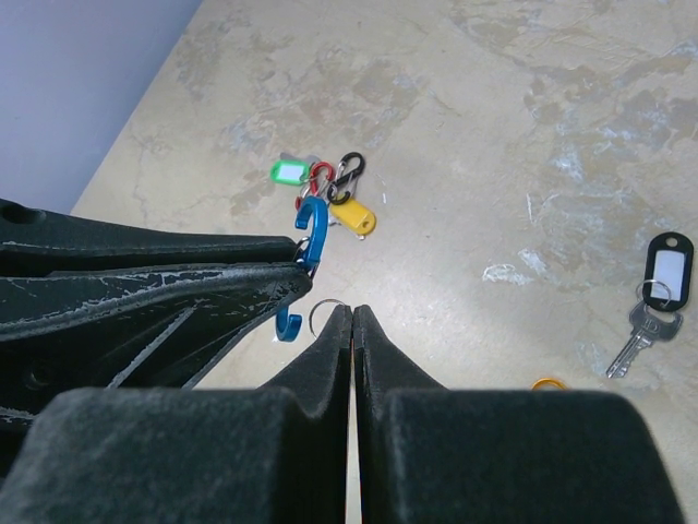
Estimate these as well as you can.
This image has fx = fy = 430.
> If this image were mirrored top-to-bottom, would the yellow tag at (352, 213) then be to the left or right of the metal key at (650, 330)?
left
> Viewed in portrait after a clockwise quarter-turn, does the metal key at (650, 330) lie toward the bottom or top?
bottom
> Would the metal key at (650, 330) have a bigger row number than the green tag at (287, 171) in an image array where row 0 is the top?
yes
